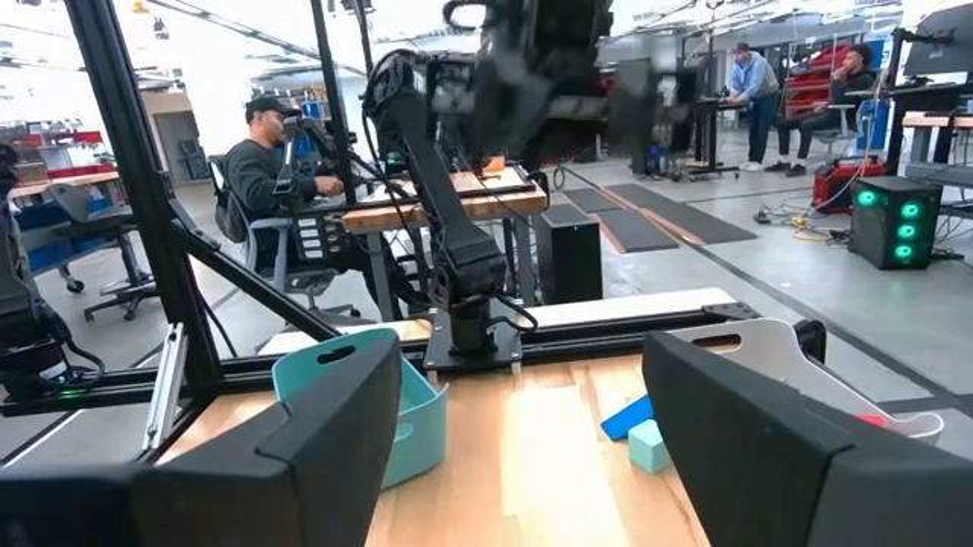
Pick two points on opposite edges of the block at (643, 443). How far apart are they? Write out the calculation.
Real size ≈ 4.1 cm
Opposite edges: (637, 426), (655, 472)
Apparent size = √((655 − 637)² + (472 − 426)²) = 49 px
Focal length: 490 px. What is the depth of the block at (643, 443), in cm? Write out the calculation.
Distance = focal length × real size / apparent size = 490 × 4.1 / 49 = 41.0 cm
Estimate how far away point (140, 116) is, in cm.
56.0
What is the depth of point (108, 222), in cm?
346.9
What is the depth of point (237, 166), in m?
2.001
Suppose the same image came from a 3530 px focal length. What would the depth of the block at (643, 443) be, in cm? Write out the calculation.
Distance = focal length × real size / apparent size = 3530 × 4.1 / 49 = 295.4 cm
